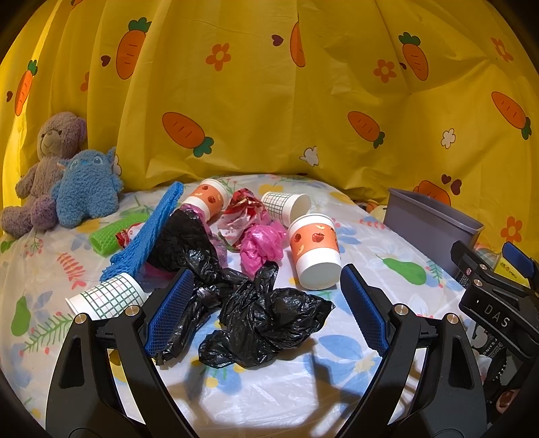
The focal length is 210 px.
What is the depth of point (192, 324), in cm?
16.6
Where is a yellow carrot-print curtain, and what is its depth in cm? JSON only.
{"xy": [269, 84], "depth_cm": 41.3}
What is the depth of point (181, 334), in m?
0.149
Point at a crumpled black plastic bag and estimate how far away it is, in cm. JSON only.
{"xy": [265, 323], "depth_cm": 14.5}
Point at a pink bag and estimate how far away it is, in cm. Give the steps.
Position in the image: (261, 244)
Endpoints: (240, 249), (283, 249)
Apparent span = 283 - 240 = 43 px
Actual span: about 5.6 cm
Distance = focal length * actual span / apparent span = 210 * 5.6 / 43 = 27.3 cm
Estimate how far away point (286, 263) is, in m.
0.281
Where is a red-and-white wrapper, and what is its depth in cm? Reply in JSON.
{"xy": [241, 210], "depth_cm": 30.6}
